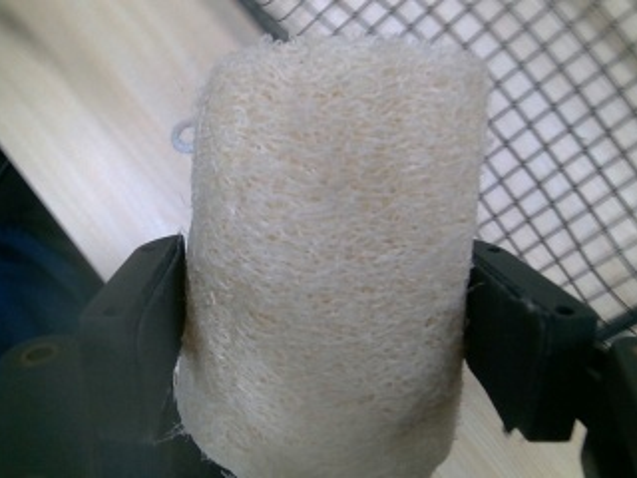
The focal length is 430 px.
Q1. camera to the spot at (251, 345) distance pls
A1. Its depth is about 75 millimeters.

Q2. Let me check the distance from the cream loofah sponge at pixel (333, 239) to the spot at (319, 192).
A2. The distance is about 8 millimeters.

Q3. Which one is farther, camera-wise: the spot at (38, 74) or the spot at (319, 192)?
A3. The spot at (38, 74) is farther.

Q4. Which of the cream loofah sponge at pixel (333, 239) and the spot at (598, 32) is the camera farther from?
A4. Farther: the spot at (598, 32)

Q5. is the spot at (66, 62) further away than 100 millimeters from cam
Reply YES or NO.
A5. YES

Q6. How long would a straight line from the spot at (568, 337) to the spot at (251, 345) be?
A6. My estimate is 50 millimeters.

